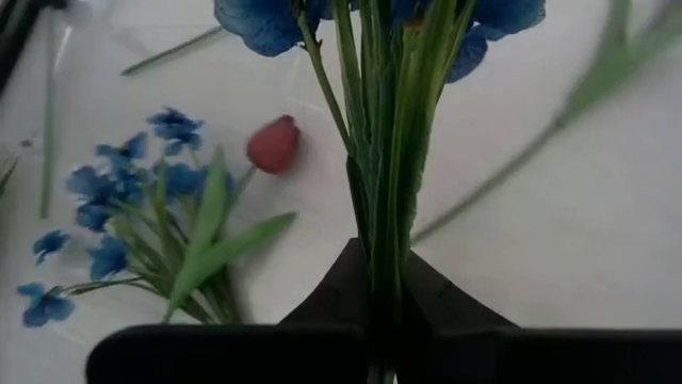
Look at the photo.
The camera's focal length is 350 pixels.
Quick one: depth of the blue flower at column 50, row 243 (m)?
Around 0.323 m.
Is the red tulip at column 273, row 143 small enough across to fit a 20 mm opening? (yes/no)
no
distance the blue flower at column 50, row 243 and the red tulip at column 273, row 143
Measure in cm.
Approximately 25.3 cm.
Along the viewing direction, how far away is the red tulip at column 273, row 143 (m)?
0.248 m from the camera.
